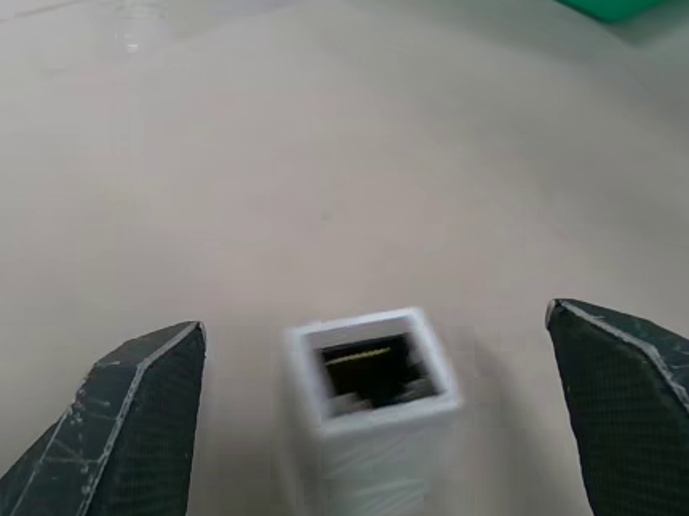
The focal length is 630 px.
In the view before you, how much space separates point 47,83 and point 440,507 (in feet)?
0.558

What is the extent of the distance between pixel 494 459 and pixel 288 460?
3.6 centimetres

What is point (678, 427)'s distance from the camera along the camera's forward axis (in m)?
0.066

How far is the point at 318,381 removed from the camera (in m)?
0.089

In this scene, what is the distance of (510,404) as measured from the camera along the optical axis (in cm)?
11.5

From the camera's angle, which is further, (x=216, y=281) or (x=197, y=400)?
(x=216, y=281)

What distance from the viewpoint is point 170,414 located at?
84 mm

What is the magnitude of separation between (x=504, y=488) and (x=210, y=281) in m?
0.072

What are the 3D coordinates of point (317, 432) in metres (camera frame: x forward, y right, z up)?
(0.081, -0.004, -0.023)

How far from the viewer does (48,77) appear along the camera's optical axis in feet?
0.644

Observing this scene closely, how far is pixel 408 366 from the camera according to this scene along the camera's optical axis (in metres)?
0.096

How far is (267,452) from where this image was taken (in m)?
0.105

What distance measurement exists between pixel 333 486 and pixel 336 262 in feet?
0.200

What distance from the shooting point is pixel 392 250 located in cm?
14.6

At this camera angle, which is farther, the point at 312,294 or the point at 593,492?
the point at 312,294

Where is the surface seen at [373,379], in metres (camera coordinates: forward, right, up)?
(0.096, 0.004, -0.019)
